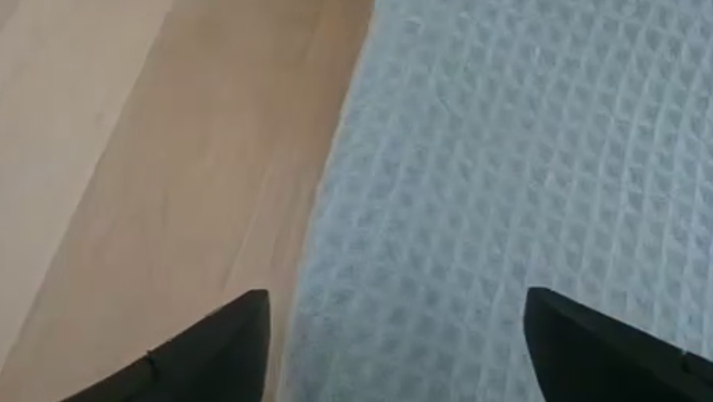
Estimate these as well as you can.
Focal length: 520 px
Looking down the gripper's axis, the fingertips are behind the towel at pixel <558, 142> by 4.6 cm.
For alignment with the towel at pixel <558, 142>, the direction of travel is right.
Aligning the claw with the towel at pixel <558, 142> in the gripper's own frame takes 4.7 cm to the right and 2.8 cm up.
